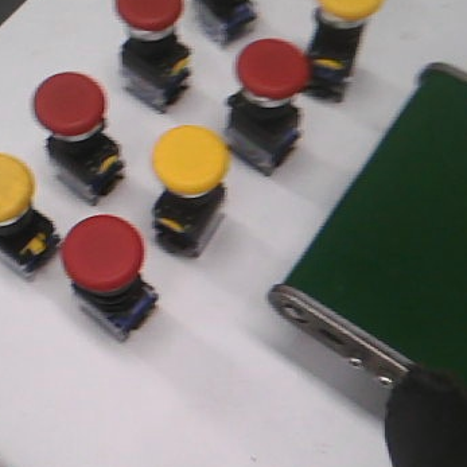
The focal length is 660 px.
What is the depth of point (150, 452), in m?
0.333
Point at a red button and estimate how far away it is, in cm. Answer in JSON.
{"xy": [101, 250], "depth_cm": 29.9}
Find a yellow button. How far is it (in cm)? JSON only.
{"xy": [191, 156], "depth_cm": 31.8}
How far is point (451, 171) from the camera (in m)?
0.317
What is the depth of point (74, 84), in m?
0.340
